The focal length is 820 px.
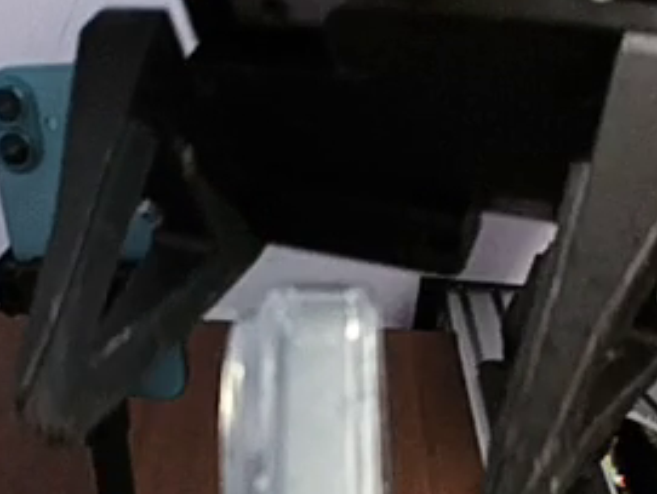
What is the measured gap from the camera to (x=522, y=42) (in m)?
0.13

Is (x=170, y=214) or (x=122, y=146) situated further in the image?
(x=170, y=214)

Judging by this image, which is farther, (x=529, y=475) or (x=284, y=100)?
(x=284, y=100)

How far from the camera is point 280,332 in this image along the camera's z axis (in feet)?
0.22

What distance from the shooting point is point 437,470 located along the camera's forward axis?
1.688 feet

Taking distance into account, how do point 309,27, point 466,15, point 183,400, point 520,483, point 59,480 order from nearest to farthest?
1. point 520,483
2. point 466,15
3. point 309,27
4. point 59,480
5. point 183,400

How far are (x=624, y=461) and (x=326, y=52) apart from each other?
456 mm

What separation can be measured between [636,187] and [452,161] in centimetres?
5.3

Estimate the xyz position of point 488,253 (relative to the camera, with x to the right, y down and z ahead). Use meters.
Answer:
(0.139, 0.005, 0.700)

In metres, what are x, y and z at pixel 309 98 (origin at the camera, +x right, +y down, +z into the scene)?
(-0.004, -0.030, 0.164)

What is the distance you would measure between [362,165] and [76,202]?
0.06 meters

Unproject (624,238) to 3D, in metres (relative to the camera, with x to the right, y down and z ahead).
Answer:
(0.040, -0.001, 0.104)

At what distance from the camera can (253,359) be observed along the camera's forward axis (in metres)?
0.07

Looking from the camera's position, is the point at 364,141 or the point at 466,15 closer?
the point at 466,15

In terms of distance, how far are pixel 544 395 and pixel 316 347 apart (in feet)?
0.15

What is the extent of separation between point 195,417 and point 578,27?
0.47m

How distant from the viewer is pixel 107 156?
0.446 ft

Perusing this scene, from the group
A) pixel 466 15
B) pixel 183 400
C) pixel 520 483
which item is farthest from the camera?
pixel 183 400

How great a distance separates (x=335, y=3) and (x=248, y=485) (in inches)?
3.87

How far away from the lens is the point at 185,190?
16.3cm

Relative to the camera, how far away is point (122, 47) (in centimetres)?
14.4

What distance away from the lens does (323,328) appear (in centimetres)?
6.7

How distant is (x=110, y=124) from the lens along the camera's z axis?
0.454 ft
